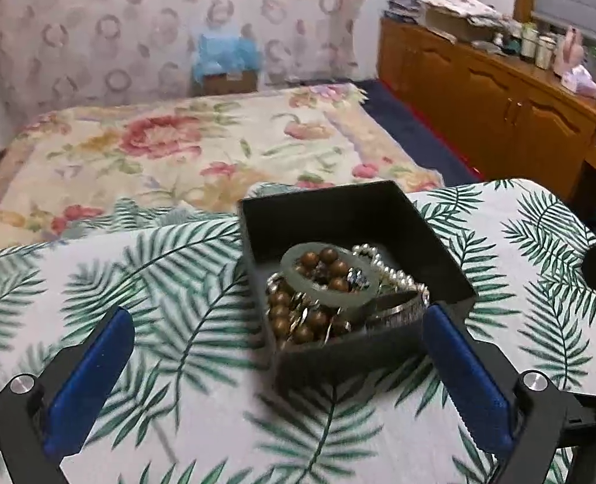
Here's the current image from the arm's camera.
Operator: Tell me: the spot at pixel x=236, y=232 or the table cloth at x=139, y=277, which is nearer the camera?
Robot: the table cloth at x=139, y=277
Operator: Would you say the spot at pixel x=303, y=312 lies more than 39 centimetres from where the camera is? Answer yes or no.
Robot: no
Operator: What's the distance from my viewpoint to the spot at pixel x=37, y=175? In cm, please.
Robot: ~80.0 centimetres
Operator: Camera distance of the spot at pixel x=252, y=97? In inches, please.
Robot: ~50.5 inches
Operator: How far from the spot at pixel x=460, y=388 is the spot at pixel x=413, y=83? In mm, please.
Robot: ~2053 millimetres
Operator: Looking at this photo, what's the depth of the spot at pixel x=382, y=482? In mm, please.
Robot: ~169 millimetres
